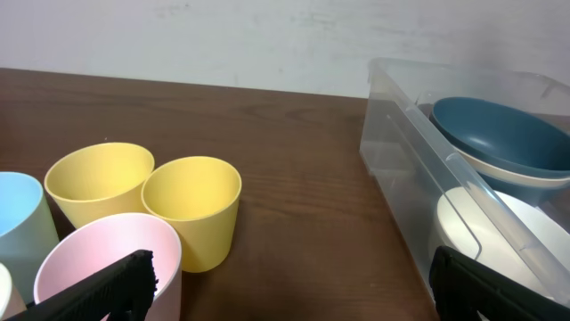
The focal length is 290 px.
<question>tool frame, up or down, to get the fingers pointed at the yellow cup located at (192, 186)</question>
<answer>down</answer>
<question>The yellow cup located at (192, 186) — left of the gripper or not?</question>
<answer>Yes</answer>
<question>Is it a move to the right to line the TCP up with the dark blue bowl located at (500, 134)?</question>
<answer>Yes</answer>
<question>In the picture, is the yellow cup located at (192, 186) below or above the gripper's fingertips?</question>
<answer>Above</answer>
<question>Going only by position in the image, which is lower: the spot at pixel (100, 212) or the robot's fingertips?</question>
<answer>The robot's fingertips</answer>
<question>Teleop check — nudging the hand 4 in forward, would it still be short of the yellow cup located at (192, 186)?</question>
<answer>Yes</answer>
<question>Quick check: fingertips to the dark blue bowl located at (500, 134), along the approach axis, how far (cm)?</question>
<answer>30.9</answer>
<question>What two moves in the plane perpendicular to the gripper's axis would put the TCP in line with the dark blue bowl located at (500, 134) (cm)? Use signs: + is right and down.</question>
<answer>[30.0, 7.1]</answer>
